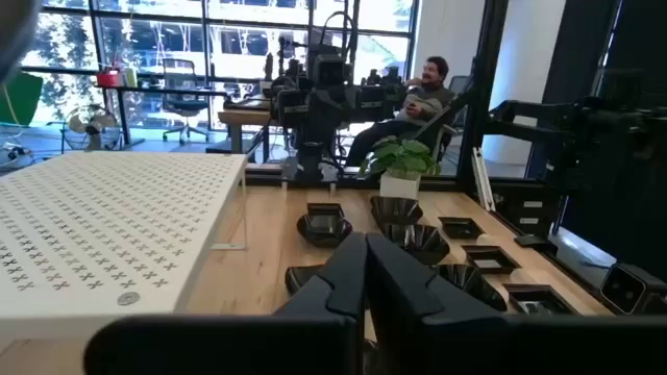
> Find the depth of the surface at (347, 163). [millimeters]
Looks like 800 millimeters.
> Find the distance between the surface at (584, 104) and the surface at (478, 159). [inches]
About 10.4 inches apart.
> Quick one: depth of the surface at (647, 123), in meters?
Maybe 0.648 meters.
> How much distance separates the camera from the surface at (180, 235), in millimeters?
Close to 227 millimeters.
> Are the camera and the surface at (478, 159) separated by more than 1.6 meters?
no
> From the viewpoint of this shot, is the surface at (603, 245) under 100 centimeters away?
no
